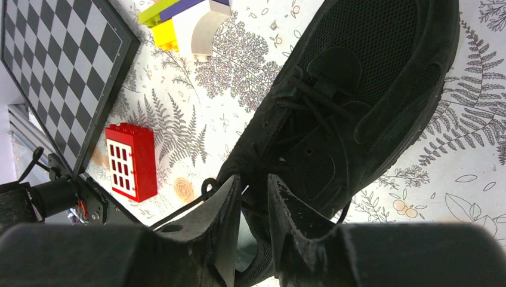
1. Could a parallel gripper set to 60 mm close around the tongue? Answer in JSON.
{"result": true}
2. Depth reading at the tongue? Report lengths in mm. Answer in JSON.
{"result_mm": 142}
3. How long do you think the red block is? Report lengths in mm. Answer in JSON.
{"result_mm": 105}
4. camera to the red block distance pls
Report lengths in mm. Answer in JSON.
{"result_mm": 330}
